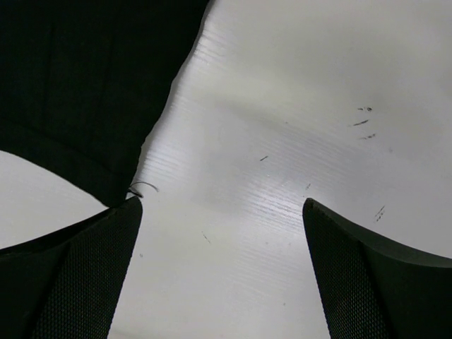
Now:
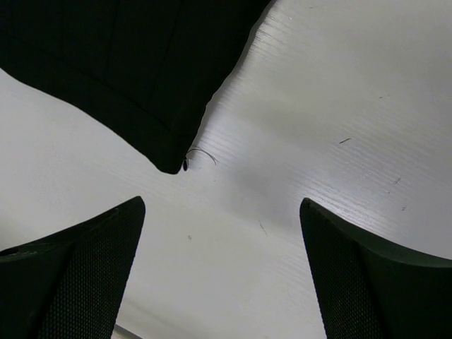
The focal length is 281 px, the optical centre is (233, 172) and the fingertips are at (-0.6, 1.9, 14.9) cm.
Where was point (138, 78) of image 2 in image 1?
[75, 126]
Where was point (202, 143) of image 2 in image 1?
[142, 176]
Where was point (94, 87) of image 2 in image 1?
[33, 135]
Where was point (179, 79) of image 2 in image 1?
[114, 125]
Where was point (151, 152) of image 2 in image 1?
[94, 190]
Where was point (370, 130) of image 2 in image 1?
[282, 148]
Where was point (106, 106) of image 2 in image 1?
[46, 152]
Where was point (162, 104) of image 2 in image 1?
[101, 147]
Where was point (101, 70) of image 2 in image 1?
[38, 121]
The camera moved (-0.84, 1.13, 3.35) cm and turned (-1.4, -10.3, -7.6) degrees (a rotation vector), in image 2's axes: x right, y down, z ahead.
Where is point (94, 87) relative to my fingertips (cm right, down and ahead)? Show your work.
Match in image 1: (33, 135)
Lens distortion: small
With the camera's turn undone = (33, 135) rotated by (1.4, 10.3, 7.6) degrees = (107, 111)
Parallax in y = 111 − 87 = 24 px
Pixels from centre = 111 − 172 = -61 px
Depth = (focal length × move down − pixels from centre × move ahead) / parallax = (281 × 1.13 − (-61) × 3.35) / 24 = (317.53 − (-204.35)) / 24 = 521.88 / 24 = 21.7 cm
Right of the camera ≈ -10.9 cm
Down from the camera ≈ -6.8 cm
Offset = (right, down, depth) − fingertips = (-10.9, -6.8, 21.7) − (-0.6, 1.9, 14.9) = (-10.3, -8.7, 6.8) cm
Would the fingertips close on that exact spot? no
